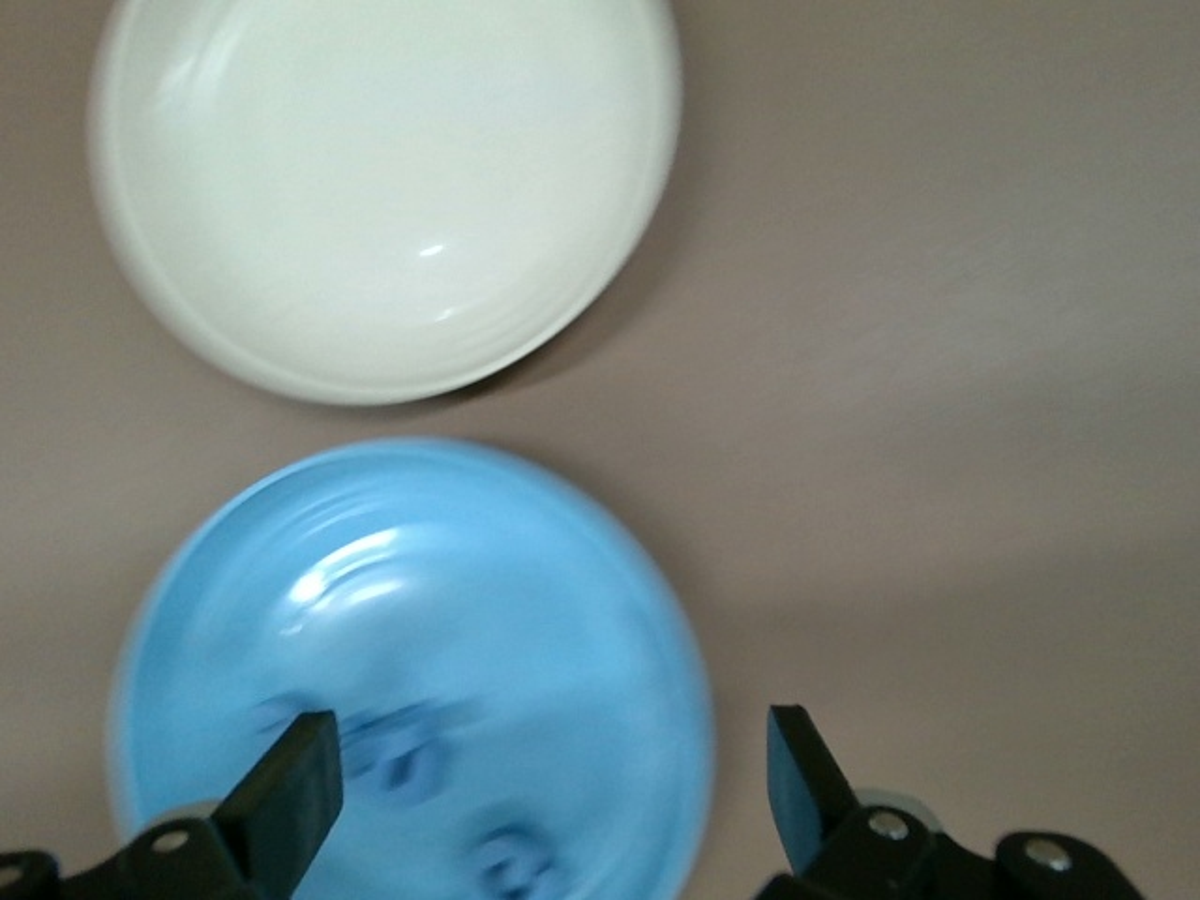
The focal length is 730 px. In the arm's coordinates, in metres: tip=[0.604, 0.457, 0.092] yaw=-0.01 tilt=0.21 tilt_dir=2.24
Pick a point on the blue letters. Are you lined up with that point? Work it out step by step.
Blue letters: pixel (404, 743)
Spot straight below the gripper: (606, 637)
Gap right in the image ≈ -0.075 m
Gap up in the image ≈ -0.040 m
Image right, in the arm's axes = (cos(yaw), sin(yaw)) = (cos(-0.01), sin(-0.01)) = (1.000, -0.010)
Image up, in the arm's axes = (-sin(yaw), cos(yaw)) = (0.010, 1.000)
Move = gap right × image right + gap up × image up = -0.075 × (1.000, -0.010) + (-0.040) × (0.010, 1.000) = (-0.075, -0.039) m
Target = tip + move = (0.604, 0.457) + (-0.075, -0.039) = (0.529, 0.418) m
Length of the move = √((-0.075)² + (-0.039)²) = 0.085 m
Lined up (within 0.02 m)? 0.085 ≥ 0.02, so no
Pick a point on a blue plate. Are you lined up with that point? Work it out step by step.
Blue plate: pixel (411, 600)
Spot straight below the gripper: (606, 637)
Gap right in the image ≈ -0.071 m
Gap up in the image ≈ 0.012 m
Image right, in the arm's axes = (cos(yaw), sin(yaw)) = (cos(-0.01), sin(-0.01)) = (1.000, -0.010)
Image up, in the arm's axes = (-sin(yaw), cos(yaw)) = (0.010, 1.000)
Move = gap right × image right + gap up × image up = -0.071 × (1.000, -0.010) + 0.012 × (0.010, 1.000) = (-0.071, 0.013) m
Target = tip + move = (0.604, 0.457) + (-0.071, 0.013) = (0.533, 0.470) m
Length of the move = √((-0.071)² + 0.013²) = 0.072 m
Lined up (within 0.02 m)? 0.072 ≥ 0.02, so no
